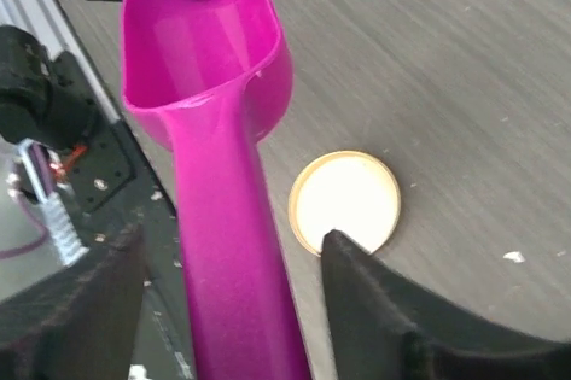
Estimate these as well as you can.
1. From fingertips to the magenta scoop seen at (204, 46), what's the distance?
A. 9.5 centimeters
B. 14.0 centimeters
A
2. From fingertips to the lid seen at (345, 196), what's the distance?
A. 10.5 centimeters
B. 43.3 centimeters
C. 16.8 centimeters
D. 27.0 centimeters
D
